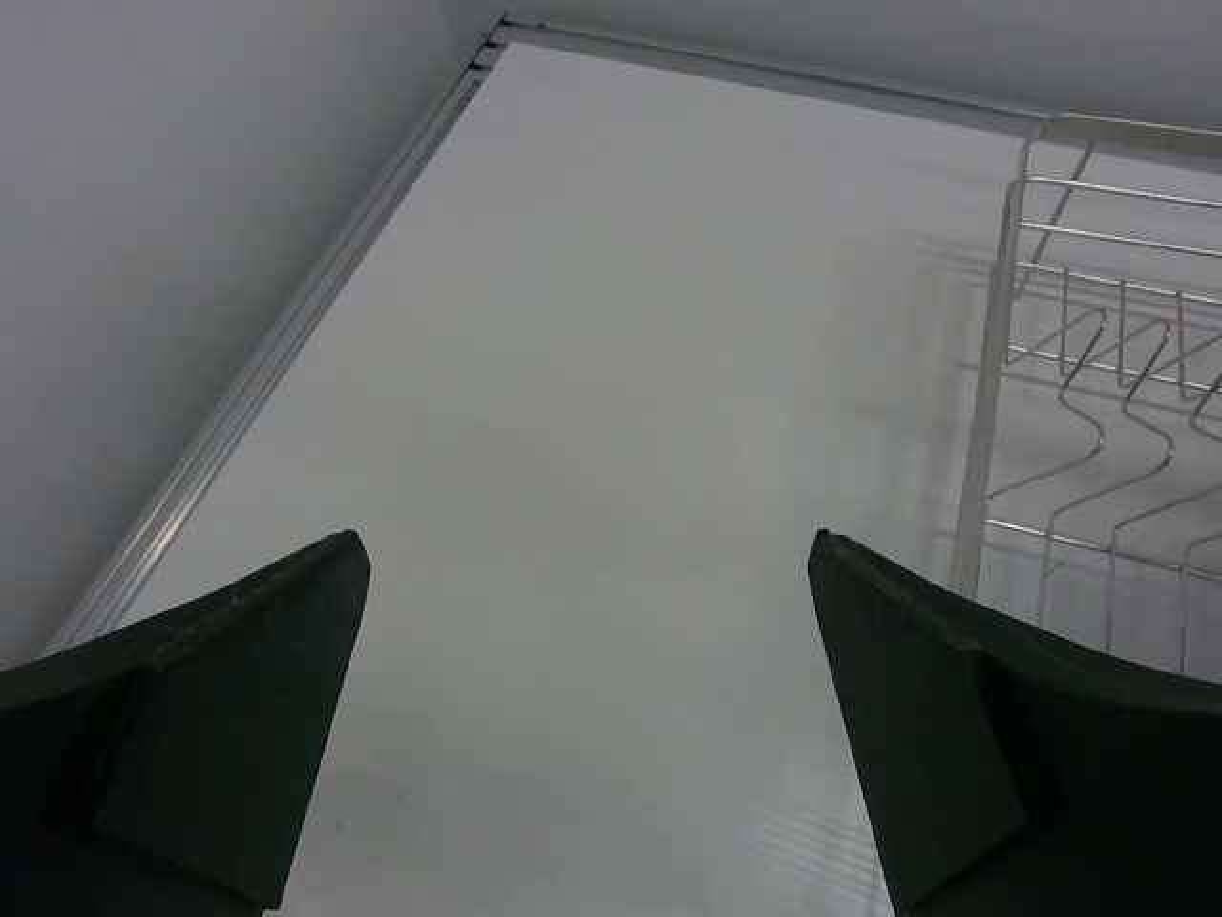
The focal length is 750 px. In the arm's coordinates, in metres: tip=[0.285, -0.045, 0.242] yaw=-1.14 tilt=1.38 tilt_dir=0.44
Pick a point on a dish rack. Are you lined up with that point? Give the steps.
Dish rack: at (1089, 533)
Spot straight below the gripper: (624, 738)
Offset right in the picture ≈ 0.244 m
Offset up in the picture ≈ 0.095 m
Picture right, in the arm's axes = (cos(yaw), sin(yaw)) = (cos(-1.14), sin(-1.14)) = (0.418, -0.909)
Picture up, in the arm's axes = (-sin(yaw), cos(yaw)) = (0.909, 0.418)
Move = offset right × picture right + offset up × picture up = 0.244 × (0.418, -0.909) + 0.095 × (0.909, 0.418) = (0.188, -0.182) m
New position = tip + move = (0.285, -0.045) + (0.188, -0.182) = (0.473, -0.227) m
Length of the move = √(0.188² + (-0.182)²) = 0.262 m
Lined up (within 0.02 m)? 0.262 ≥ 0.02, so no
